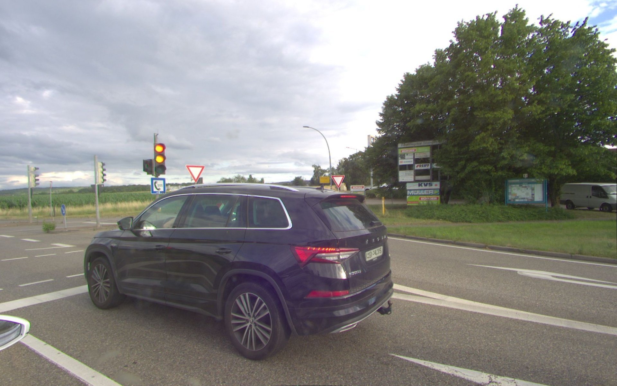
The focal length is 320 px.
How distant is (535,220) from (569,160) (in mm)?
3635

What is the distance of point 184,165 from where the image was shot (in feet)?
44.2

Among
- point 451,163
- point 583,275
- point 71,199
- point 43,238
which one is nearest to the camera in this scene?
point 583,275

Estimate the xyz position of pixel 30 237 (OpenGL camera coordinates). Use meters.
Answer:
(-11.69, -1.57, -13.24)

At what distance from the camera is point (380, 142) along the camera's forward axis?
27125 mm

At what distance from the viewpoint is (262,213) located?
342cm

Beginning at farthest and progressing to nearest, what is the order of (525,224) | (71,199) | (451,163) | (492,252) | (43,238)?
(71,199), (451,163), (525,224), (43,238), (492,252)

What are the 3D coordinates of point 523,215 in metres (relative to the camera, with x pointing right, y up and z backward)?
(12.48, -0.93, -18.30)

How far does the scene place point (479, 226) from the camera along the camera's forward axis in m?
14.7

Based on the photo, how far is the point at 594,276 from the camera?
20.6 feet

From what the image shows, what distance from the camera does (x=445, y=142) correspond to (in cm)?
2407

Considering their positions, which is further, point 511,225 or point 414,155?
point 414,155

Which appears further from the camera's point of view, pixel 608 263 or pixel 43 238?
pixel 43 238

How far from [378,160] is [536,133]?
35.9 feet

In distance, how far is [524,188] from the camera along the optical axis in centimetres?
1925

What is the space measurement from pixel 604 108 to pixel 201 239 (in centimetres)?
2162

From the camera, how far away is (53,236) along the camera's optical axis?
45.3ft

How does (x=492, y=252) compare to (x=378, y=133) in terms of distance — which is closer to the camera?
(x=492, y=252)

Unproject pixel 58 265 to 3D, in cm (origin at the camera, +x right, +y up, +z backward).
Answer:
(-588, -150, -742)

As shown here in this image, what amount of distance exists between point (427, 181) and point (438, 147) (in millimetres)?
2628

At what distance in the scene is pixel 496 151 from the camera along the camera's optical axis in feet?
61.1

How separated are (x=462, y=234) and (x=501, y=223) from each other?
7727 mm

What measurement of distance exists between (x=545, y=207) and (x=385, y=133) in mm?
12517
